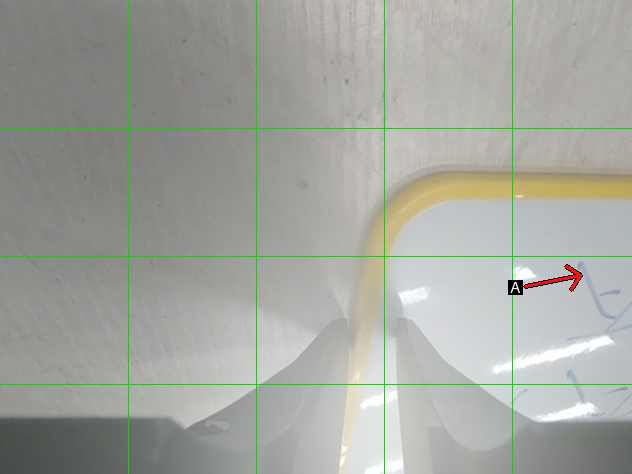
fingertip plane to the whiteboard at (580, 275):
2.8 centimetres
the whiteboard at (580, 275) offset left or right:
right: 7.9 centimetres
